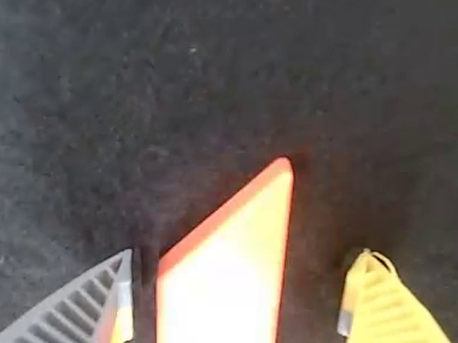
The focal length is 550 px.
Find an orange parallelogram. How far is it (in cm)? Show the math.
Pixel: (222, 312)
Edge pixels: (155, 296), (279, 309)
Span in the image = sqrt((279 - 155)**2 + (309 - 296)**2) = 125 px
True span ~ 2.7 cm
Distance from the camera = focal length * true span / span in the image = 550 * 2.7 / 125 = 11.9 cm
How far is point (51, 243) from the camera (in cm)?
12.0
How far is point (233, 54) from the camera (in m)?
0.102
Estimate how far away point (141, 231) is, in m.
0.118
